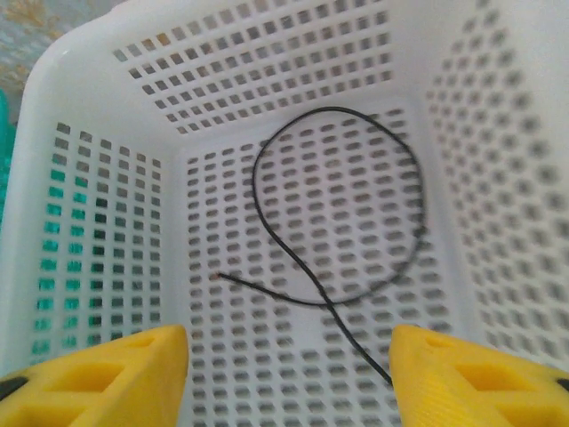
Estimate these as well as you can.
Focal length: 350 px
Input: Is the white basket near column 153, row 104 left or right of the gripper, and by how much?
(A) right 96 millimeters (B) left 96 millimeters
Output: (B)
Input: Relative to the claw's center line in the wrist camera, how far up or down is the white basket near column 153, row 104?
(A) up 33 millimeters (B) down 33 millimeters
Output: (A)
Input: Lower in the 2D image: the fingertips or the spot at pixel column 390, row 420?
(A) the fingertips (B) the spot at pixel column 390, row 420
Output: (B)
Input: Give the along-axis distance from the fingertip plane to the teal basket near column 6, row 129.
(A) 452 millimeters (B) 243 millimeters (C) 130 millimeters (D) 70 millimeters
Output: (C)
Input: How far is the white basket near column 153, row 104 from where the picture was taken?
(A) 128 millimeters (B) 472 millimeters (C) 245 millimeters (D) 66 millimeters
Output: (C)
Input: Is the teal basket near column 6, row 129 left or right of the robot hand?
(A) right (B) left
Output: (B)
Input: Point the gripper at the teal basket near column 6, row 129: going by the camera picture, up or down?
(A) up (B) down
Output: (A)
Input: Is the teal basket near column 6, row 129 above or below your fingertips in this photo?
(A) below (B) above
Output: (B)
